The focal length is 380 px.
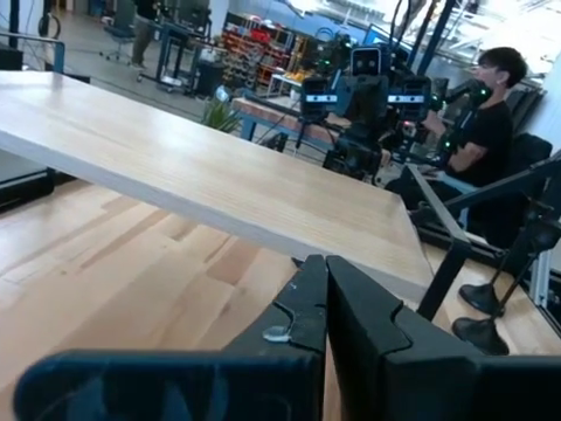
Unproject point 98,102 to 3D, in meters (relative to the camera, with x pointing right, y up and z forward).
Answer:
(-0.166, 0.099, 0.349)

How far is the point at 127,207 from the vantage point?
486mm

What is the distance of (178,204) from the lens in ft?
0.743

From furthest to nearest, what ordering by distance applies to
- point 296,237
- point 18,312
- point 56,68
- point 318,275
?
point 56,68
point 18,312
point 296,237
point 318,275

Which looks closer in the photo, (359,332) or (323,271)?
(359,332)

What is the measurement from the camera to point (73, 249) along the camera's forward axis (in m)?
0.380

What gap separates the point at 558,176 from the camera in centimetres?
66.2

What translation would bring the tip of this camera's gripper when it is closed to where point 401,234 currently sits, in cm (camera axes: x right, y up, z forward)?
(7.7, 0.2, 16.8)

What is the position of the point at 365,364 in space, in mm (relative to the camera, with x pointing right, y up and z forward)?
(15, -27, 66)

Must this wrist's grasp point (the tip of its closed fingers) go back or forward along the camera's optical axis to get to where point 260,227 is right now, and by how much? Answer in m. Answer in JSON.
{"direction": "forward", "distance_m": 0.113}

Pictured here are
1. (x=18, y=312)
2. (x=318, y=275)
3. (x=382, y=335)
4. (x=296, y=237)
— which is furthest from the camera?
(x=18, y=312)

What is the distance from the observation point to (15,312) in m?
0.295

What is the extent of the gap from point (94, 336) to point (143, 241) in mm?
146

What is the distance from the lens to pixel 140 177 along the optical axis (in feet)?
0.758

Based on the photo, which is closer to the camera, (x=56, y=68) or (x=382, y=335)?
(x=382, y=335)

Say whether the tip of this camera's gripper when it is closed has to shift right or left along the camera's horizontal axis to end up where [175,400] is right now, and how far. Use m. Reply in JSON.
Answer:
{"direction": "left", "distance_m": 0.022}

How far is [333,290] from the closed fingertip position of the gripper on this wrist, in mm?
24

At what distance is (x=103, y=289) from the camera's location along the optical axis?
0.344 meters

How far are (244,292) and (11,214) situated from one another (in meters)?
0.261

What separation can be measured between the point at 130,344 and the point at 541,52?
4.253 meters

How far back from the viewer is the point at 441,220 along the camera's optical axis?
22.9 cm

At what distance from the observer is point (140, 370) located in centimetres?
3.5

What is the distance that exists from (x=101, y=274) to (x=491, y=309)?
0.515m

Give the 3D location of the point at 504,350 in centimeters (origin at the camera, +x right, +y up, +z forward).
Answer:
(27.0, -16.8, 44.5)

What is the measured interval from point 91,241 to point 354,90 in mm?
392

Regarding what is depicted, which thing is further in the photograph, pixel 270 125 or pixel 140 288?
pixel 270 125

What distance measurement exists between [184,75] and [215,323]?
4.578m
